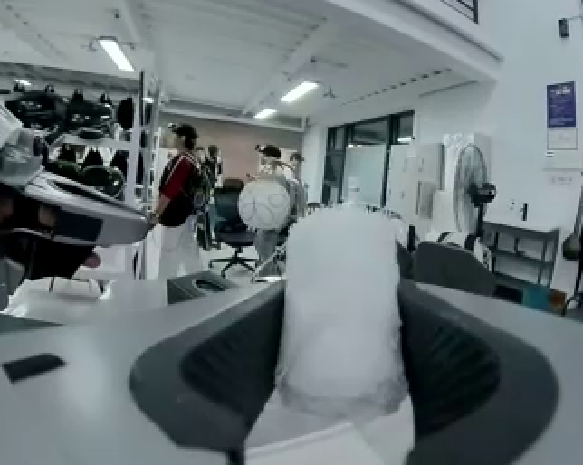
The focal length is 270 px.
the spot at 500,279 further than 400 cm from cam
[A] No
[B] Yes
[A] No
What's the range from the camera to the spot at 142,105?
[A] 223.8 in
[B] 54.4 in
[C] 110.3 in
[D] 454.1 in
[B] 54.4 in
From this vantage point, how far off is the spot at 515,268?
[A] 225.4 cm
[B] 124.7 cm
[A] 225.4 cm
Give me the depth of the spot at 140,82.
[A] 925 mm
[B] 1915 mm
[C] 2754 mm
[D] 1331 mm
[D] 1331 mm
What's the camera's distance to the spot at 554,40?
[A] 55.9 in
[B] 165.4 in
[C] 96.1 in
[A] 55.9 in
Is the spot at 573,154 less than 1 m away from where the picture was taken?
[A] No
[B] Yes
[A] No
